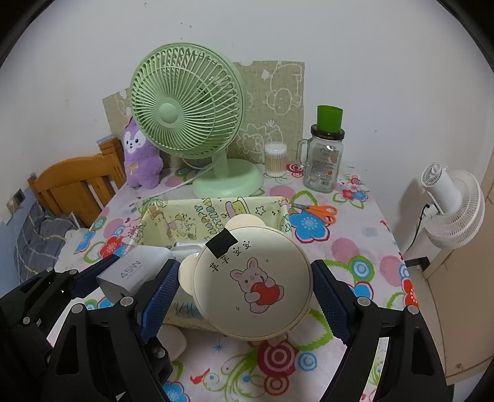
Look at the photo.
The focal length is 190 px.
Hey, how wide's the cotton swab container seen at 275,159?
about 51 millimetres

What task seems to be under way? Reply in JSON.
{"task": "picking up or placing a round cream object", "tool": "two-jaw gripper", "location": "table with a floral cloth"}

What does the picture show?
A robot gripper's black jaws reach around a round, cream-coloured object with a pink cartoon animal on it, above a floral-covered table holding a green fan, a purple plush, a glass jar and other items.

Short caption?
Gripper over a cluttered floral table

